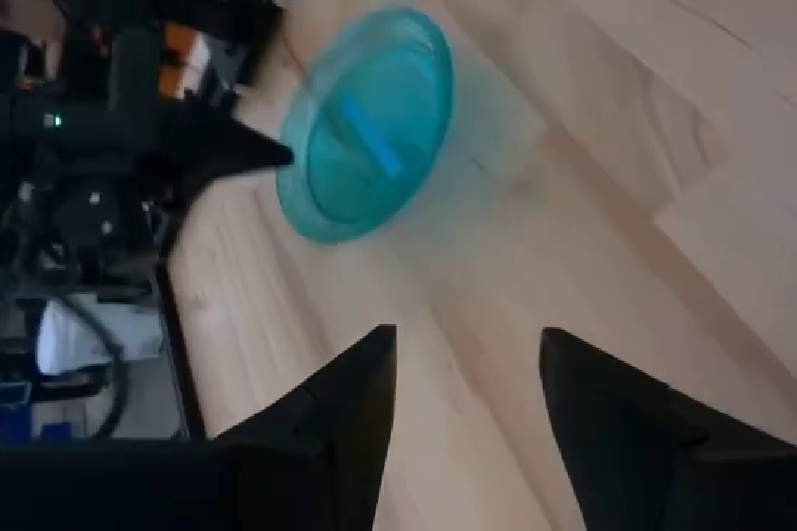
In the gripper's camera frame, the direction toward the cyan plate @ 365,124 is up.
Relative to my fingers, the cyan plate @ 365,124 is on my left.
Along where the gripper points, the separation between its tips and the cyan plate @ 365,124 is 266 millimeters.
